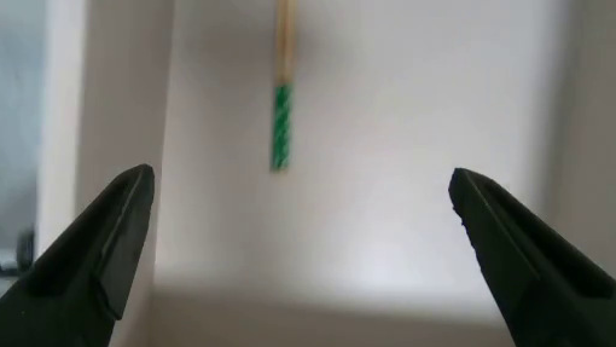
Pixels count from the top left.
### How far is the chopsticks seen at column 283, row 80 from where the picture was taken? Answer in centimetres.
33.1 centimetres

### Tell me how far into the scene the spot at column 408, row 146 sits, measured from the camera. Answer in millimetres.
342 millimetres

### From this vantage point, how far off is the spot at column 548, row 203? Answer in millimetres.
326 millimetres

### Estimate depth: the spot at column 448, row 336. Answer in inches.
14.0 inches

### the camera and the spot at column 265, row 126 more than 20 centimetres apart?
Yes

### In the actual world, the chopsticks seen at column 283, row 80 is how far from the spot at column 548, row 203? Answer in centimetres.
23.4 centimetres

